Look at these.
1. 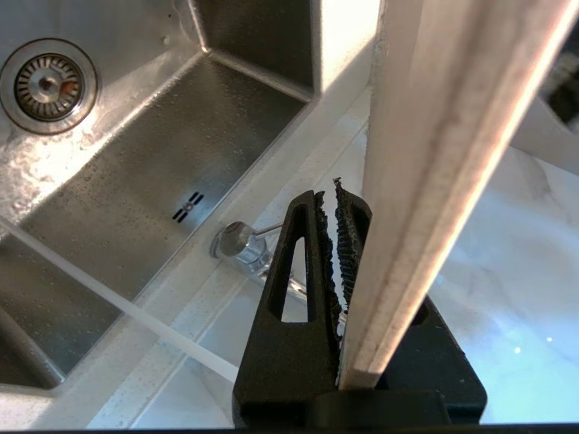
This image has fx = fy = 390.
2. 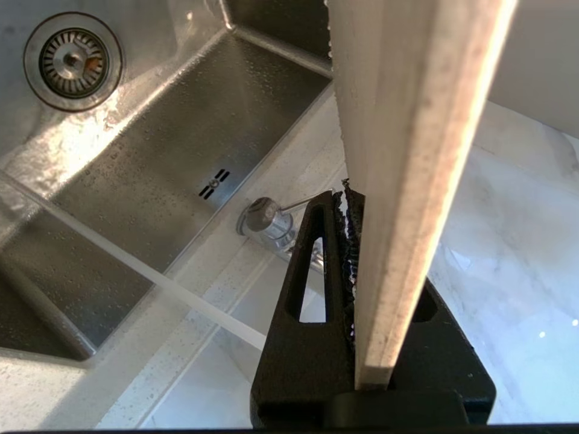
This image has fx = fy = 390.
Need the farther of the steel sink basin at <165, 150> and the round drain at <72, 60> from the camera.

The steel sink basin is further away.

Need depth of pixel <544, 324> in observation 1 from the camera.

Somewhere near 521 millimeters.

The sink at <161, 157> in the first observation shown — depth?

About 553 millimeters.

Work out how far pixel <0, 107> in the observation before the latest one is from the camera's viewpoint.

About 432 millimeters from the camera.

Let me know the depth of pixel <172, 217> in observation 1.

It's 512 millimeters away.

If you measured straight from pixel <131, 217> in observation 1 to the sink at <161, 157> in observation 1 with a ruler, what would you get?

I'd say 98 millimeters.

